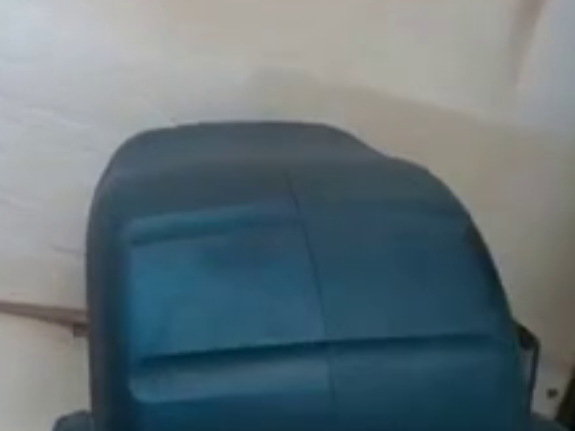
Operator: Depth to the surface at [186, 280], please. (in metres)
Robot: ~0.091 metres
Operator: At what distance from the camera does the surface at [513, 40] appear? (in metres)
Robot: ~0.152 metres
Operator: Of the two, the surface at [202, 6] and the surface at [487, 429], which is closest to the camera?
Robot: the surface at [487, 429]
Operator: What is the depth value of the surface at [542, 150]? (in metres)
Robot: ~0.158 metres
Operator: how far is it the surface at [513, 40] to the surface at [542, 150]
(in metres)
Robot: ~0.021 metres
